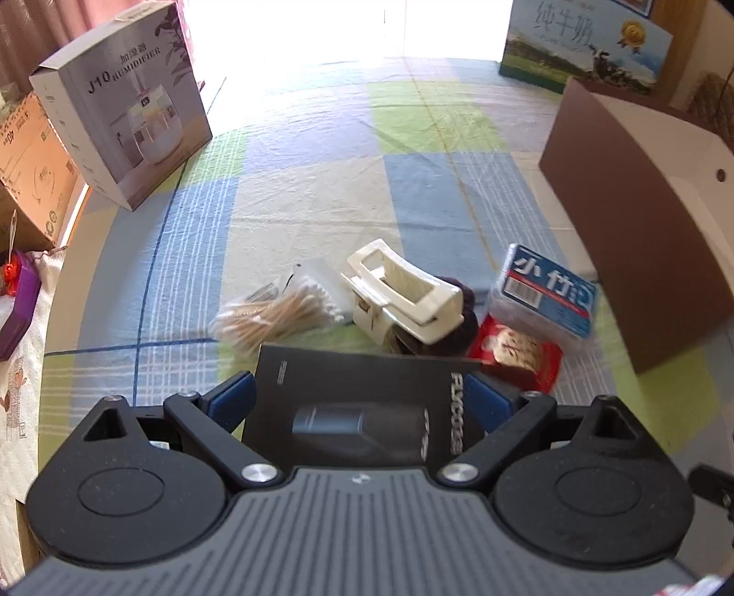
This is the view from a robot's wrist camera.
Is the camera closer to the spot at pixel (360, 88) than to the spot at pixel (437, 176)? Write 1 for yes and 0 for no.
0
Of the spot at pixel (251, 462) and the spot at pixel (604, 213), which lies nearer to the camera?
The spot at pixel (251, 462), I think.
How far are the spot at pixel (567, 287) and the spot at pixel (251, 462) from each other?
23.6 cm
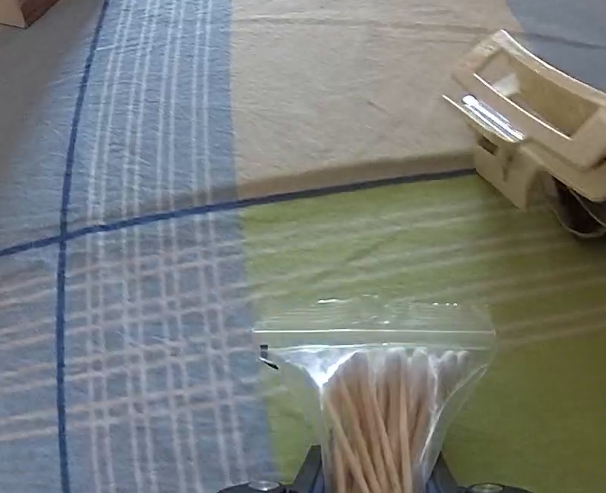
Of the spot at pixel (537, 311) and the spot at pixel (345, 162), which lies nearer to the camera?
The spot at pixel (537, 311), I think.
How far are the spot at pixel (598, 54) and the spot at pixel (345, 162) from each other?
15.4 cm
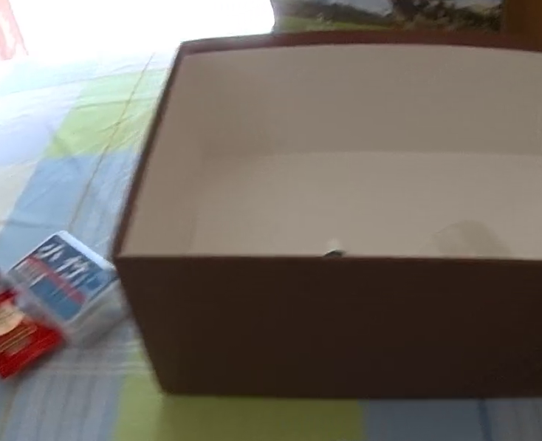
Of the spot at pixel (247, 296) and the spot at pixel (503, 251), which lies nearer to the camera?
The spot at pixel (247, 296), I think.
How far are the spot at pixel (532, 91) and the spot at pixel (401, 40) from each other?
12.6 cm
